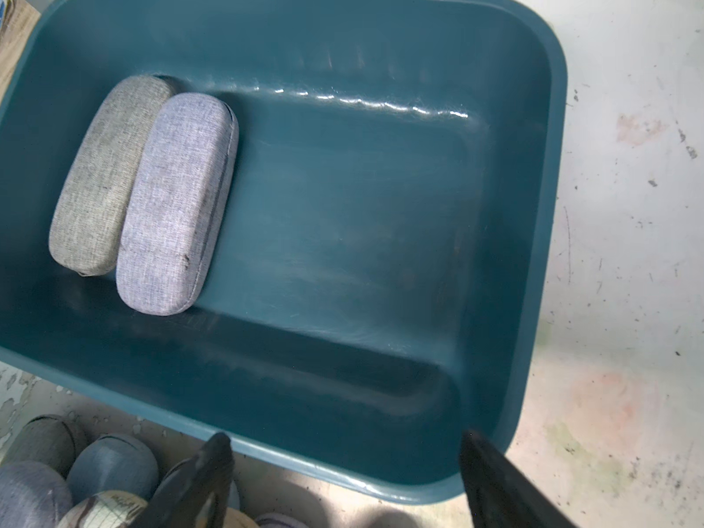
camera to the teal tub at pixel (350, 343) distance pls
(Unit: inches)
roughly 8.3in
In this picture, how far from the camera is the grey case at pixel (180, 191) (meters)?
roughly 0.209m
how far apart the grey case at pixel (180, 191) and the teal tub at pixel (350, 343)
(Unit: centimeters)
roughly 15.7cm
